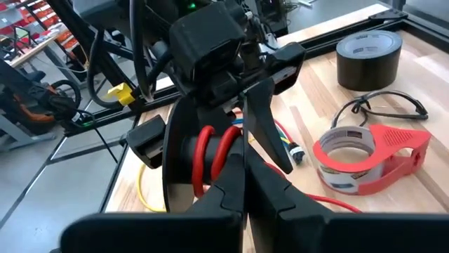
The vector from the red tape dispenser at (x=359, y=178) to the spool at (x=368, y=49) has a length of 26.8 centimeters.
